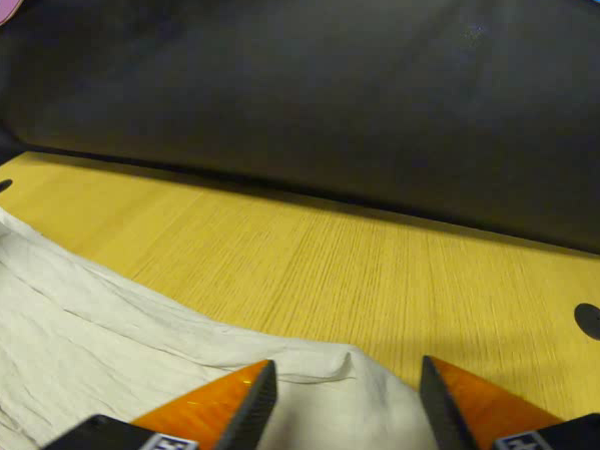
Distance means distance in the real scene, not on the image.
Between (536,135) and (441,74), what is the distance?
11.7 centimetres

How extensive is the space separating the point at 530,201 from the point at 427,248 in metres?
0.135

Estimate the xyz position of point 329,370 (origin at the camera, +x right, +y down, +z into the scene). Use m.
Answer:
(0.014, 0.095, 0.169)

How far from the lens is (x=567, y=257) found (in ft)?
0.964

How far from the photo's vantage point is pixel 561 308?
226 mm

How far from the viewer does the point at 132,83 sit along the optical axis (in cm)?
30.0

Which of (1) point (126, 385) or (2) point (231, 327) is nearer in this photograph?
(1) point (126, 385)

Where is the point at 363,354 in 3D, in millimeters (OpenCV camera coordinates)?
(36, 90, 180)

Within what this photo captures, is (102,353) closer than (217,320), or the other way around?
(102,353)

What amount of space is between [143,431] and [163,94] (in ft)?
1.122

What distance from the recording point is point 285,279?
0.255 meters

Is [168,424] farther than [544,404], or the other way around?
[544,404]

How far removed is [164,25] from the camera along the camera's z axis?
0.250 metres

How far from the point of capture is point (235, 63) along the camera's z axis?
0.878 ft

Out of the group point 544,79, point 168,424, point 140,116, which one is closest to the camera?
point 168,424

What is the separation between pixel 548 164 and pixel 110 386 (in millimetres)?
425

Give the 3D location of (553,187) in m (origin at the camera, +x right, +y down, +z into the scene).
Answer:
(0.268, -0.048, 0.264)

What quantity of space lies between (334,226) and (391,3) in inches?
9.78

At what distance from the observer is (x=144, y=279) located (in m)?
0.239

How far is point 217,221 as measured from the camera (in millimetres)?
312

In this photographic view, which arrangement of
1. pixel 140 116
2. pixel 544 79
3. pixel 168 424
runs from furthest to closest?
1. pixel 140 116
2. pixel 544 79
3. pixel 168 424

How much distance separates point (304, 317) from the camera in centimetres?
22.2

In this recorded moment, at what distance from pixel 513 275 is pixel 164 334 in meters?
0.313
